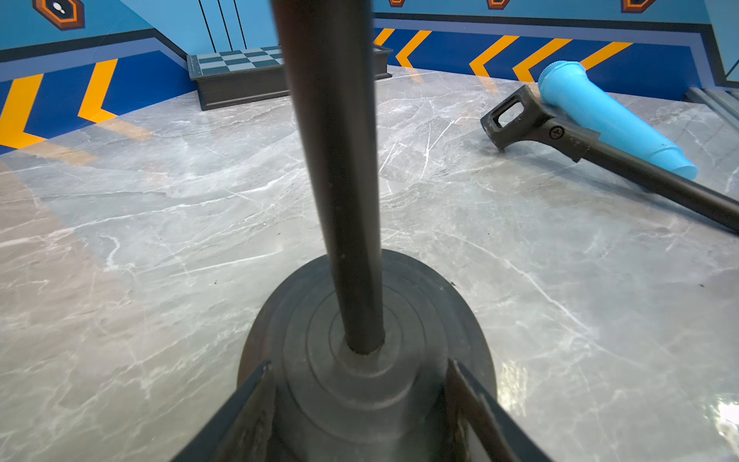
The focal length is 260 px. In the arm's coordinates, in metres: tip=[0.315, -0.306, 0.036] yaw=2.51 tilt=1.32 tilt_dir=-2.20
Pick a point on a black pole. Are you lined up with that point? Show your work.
Black pole: pixel (324, 29)
Spot straight below the gripper: (362, 378)
Error right in the image ~ -0.005 m
Error up in the image ~ 0.012 m
Image right, in the arm's axes = (cos(yaw), sin(yaw)) = (cos(2.51), sin(2.51)) = (-0.807, 0.590)
Image up, in the arm's axes = (-sin(yaw), cos(yaw)) = (-0.590, -0.807)
Move = error right * image right + error up * image up = -0.005 * (-0.807, 0.590) + 0.012 * (-0.590, -0.807) = (-0.003, -0.013) m
Target = tip + move = (0.315, -0.306) + (-0.003, -0.013) = (0.312, -0.319) m
Distance to move = sqrt((-0.003)**2 + (-0.013)**2) = 0.013 m
Lined up (within 0.02 m)? 0.013 < 0.02, so yes
